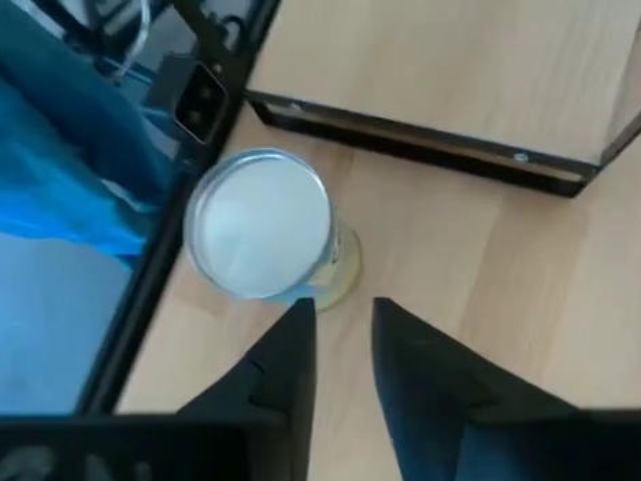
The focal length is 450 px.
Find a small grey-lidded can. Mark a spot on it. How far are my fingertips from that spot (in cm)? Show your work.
Where the fingertips would meet: pixel (348, 319), depth ≈ 10.9 cm
Small grey-lidded can: pixel (273, 247), depth ≈ 18.9 cm
Ahead = object depth - fingertip depth = 18.9 - 10.9 = 8.0 cm
Right of the fingertips ≈ -2.4 cm
Down from the fingertips ≈ -1.7 cm
Distance = sqrt(ahead^2 + right^2 + down^2) = sqrt(8.0^2 + (-2.4)^2 + (-1.7)^2) = 8.5 cm
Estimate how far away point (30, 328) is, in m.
1.234
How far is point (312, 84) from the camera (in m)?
0.261
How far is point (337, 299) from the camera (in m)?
0.266
